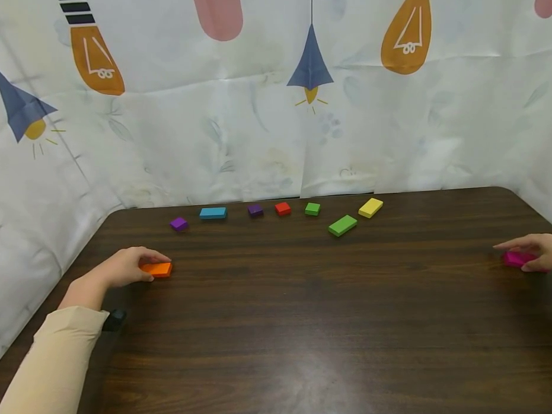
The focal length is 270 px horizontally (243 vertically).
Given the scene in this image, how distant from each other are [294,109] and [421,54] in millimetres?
240

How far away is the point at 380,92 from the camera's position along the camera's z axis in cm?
55.1

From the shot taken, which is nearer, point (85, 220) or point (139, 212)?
point (85, 220)

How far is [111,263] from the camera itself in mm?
439

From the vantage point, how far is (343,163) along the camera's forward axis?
66.6cm

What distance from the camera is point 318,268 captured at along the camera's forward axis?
1.705 ft

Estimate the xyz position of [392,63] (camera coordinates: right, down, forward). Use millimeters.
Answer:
(200, -274, 475)

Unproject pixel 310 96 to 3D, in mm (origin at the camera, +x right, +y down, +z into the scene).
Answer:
(65, -231, 519)

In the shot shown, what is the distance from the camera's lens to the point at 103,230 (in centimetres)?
65.8

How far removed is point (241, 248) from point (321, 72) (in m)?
0.411

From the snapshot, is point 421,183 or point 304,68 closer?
point 304,68

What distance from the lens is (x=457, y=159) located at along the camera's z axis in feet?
2.120

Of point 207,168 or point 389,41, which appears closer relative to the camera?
point 389,41

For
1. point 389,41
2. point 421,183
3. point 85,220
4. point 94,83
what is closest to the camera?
point 389,41

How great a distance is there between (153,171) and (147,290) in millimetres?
300

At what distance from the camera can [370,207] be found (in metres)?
0.630

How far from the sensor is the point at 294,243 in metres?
0.596

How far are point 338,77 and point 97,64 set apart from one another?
1.423ft

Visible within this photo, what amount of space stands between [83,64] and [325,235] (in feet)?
1.914

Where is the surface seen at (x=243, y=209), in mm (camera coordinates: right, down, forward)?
(-81, 8, 694)

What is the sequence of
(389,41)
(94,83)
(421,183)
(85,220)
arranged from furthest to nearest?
1. (421,183)
2. (85,220)
3. (94,83)
4. (389,41)

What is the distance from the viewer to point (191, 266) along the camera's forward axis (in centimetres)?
55.0

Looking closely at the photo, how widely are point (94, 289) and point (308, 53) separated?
0.534 metres
